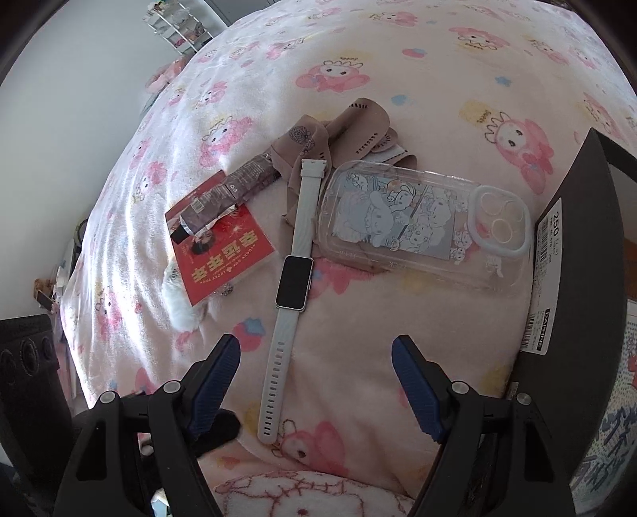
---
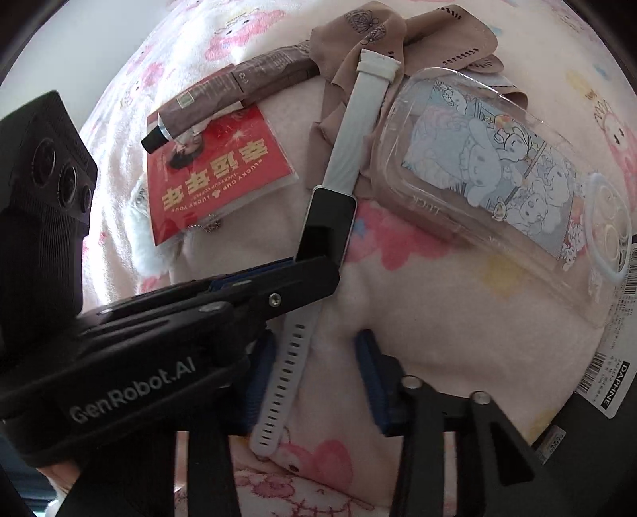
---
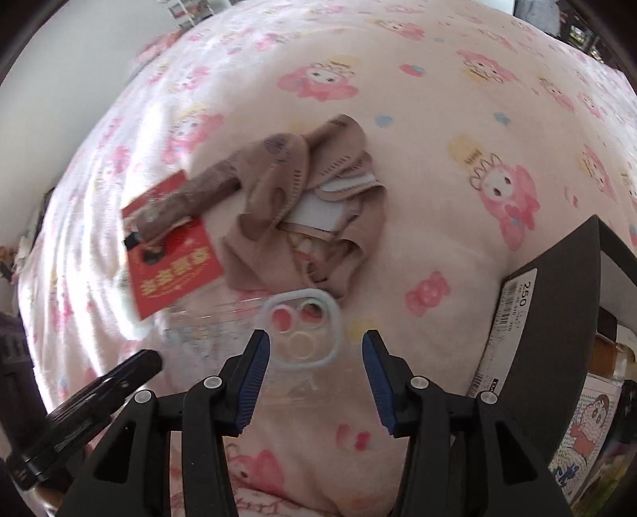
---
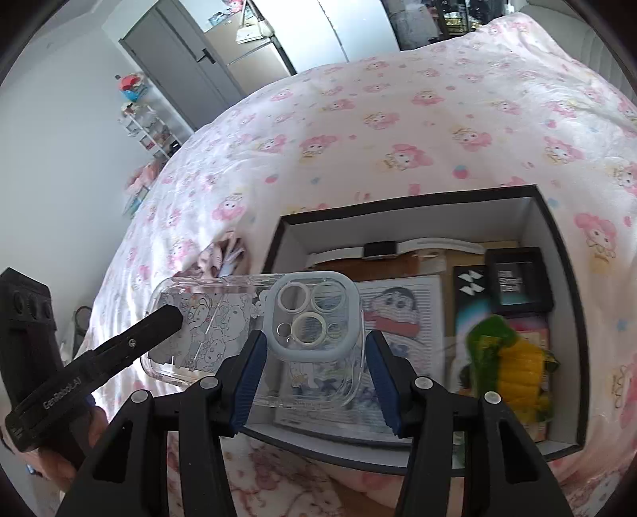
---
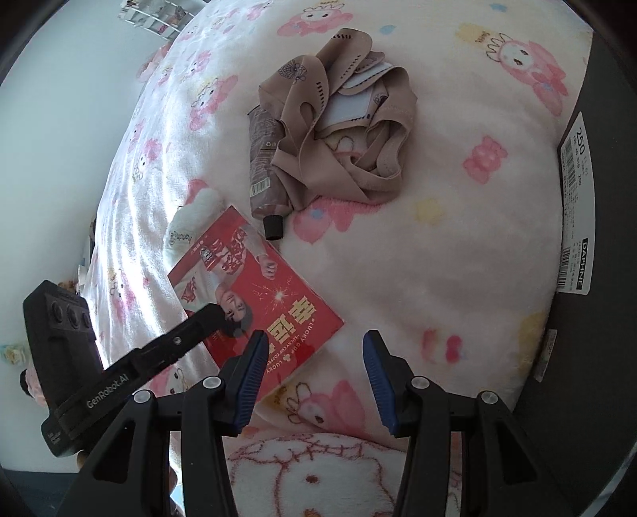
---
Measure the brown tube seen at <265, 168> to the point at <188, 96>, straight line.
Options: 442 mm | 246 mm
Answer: 246 mm
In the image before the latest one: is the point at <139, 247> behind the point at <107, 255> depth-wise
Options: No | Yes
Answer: No
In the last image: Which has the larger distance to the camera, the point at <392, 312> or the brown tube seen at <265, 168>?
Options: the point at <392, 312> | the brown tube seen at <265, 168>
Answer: the brown tube seen at <265, 168>
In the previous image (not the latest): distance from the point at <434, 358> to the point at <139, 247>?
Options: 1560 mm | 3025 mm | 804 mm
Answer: 804 mm
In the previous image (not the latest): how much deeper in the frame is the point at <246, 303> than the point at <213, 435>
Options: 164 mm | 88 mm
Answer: 88 mm
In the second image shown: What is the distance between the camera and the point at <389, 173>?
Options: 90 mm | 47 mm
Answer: 90 mm
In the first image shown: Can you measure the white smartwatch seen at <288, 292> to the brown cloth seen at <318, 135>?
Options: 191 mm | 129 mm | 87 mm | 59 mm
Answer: 129 mm
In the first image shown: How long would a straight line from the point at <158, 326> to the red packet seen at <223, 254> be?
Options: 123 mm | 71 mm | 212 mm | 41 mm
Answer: 123 mm
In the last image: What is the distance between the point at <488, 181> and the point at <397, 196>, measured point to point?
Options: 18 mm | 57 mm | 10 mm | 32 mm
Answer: 57 mm
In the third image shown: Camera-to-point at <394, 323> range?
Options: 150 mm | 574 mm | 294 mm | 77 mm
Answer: 150 mm
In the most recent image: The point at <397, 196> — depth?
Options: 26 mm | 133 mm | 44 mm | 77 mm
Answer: 133 mm
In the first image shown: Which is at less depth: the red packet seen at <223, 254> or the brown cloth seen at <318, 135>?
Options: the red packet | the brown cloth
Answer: the brown cloth
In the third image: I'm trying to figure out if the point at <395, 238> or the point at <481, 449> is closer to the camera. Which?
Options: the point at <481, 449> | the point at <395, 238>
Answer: the point at <481, 449>
